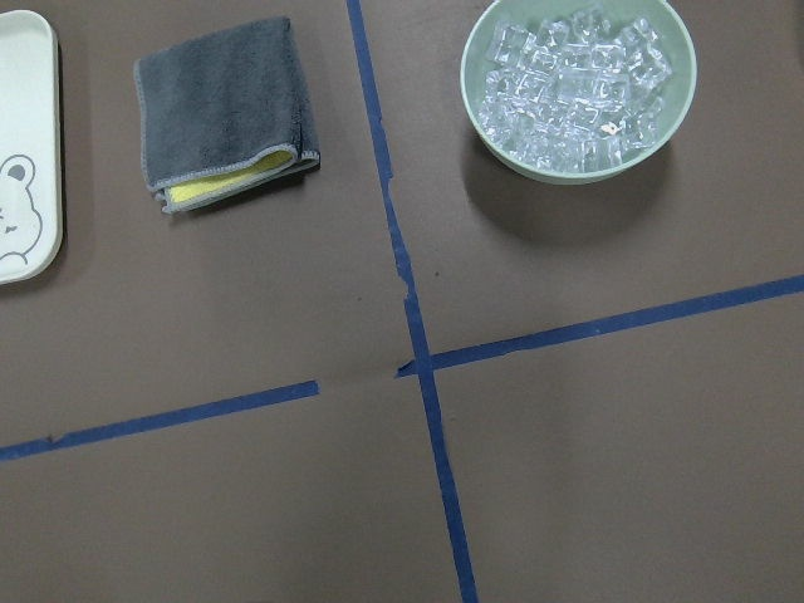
Operator: What's the minimum gripper opening that fits around the grey cloth at (224, 101)? Answer in metres. A rough figure will do. Digits only.
Robot: 0.12
Operator: How far off is the grey cloth at (224, 101) from whoever took this picture? Answer in metres. A rough figure will do. Digits only.
Robot: 0.42
